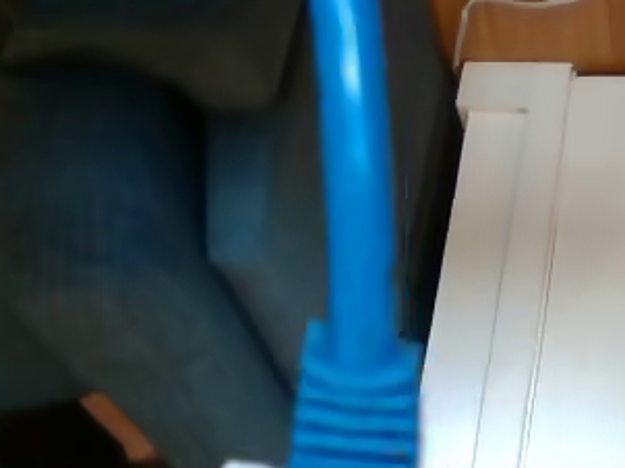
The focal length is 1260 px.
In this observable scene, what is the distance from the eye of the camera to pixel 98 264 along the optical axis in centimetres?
116.4

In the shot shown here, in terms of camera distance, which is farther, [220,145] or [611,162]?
[611,162]

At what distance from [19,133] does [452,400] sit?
881 millimetres

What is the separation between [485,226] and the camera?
2049 mm

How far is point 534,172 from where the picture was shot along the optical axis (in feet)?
6.828

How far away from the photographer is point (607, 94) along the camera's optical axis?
2.153 metres

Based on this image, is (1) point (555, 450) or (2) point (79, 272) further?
(1) point (555, 450)

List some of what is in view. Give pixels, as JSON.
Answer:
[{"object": "cable", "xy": [348, 110]}]

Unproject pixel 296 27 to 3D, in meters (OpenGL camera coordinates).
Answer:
(-0.015, 0.212, -1.321)

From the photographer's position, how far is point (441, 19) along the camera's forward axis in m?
2.068

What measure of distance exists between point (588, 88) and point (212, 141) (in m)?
1.067

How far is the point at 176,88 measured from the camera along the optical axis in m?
1.263

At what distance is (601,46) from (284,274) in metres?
1.086

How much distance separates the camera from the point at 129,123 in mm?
1230

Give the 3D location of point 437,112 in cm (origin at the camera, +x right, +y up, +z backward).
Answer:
(20.5, 19.9, -206.7)

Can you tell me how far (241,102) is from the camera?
1.267m

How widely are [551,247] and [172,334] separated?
3.063ft

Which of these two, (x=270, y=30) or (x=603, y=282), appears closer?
(x=270, y=30)
